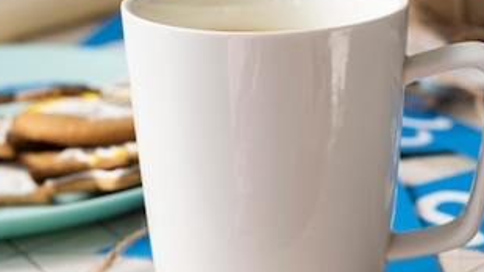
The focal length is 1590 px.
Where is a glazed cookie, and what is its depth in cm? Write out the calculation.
Location: (77, 121)
Endpoints: (11, 127), (131, 116)
Size in pixels = sqrt((131 - 11)^2 + (127 - 116)^2) = 121 px
Real size ≈ 4.5 cm
Distance from the camera = focal length * real size / size in pixels = 1590 * 4.5 / 121 = 59.1 cm
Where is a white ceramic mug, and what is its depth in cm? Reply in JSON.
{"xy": [281, 157], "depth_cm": 46.8}
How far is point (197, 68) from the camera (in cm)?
46.0
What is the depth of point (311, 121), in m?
0.467
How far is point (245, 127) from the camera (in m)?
0.464
